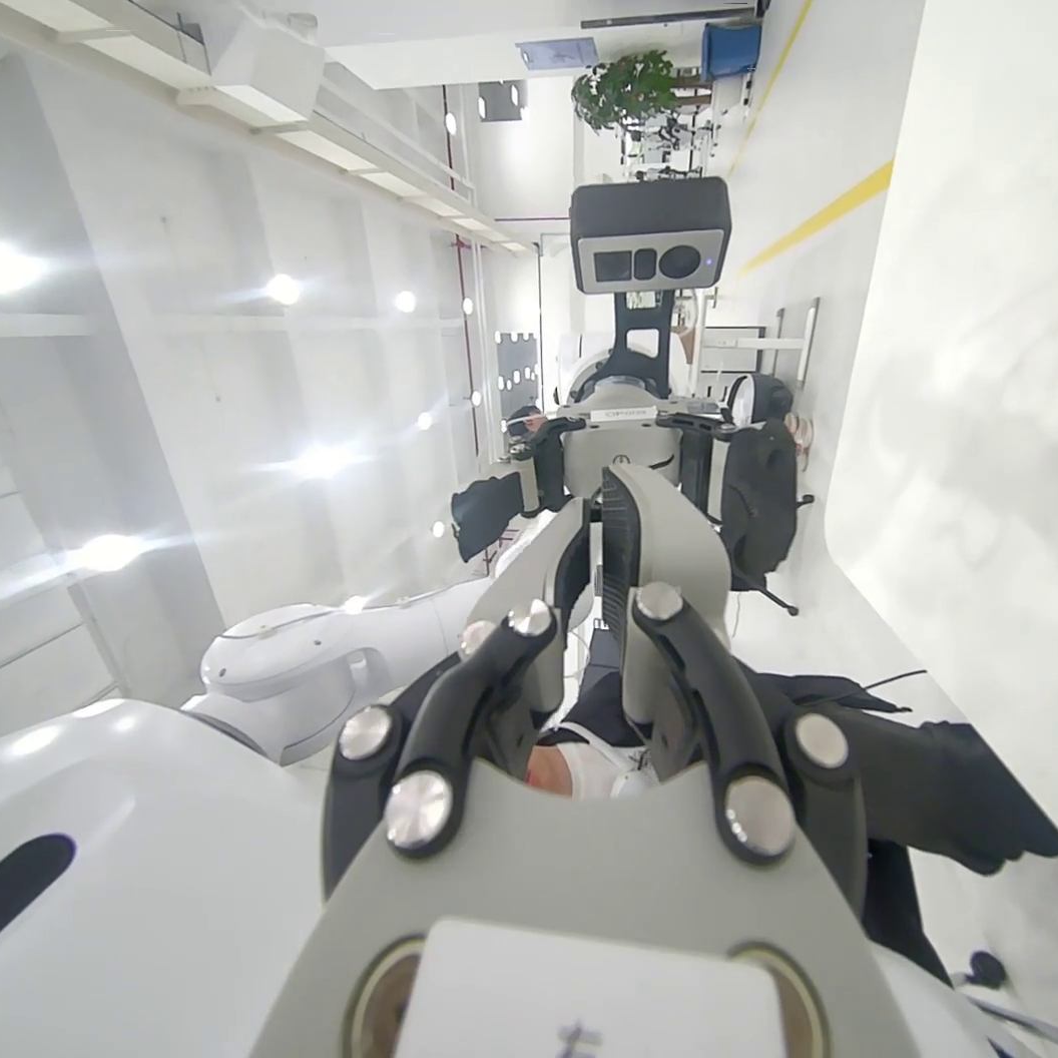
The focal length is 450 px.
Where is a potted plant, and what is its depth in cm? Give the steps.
Location: (628, 89)
Endpoints: (575, 108), (676, 76)
Span in pixels = sqrt((676 - 575)^2 + (108 - 76)^2) = 106 px
True span ≈ 107.6 cm
Distance from the camera = focal length * true span / span in pixels = 450 * 107.6 / 106 = 456.8 cm
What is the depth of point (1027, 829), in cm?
50.8
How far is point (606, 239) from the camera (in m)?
0.20
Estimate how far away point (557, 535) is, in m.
0.11
